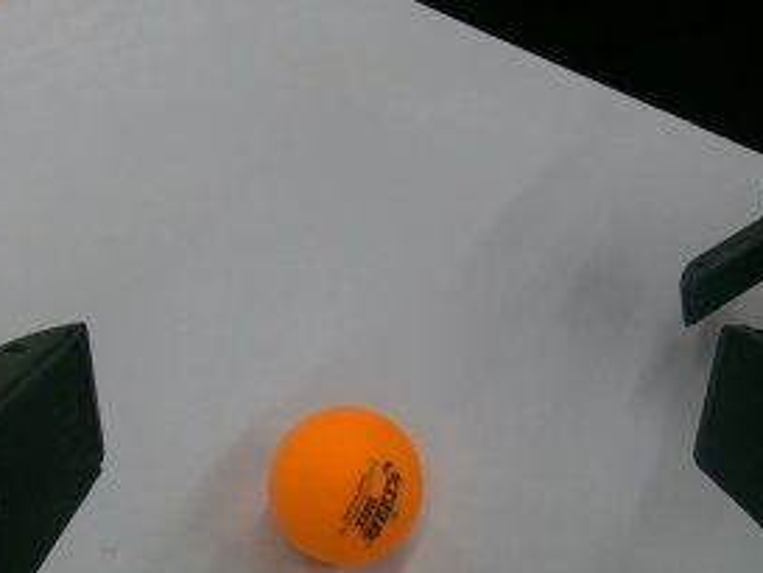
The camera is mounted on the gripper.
The real-world width of the ball at (347, 484) is close to 3.8 centimetres.
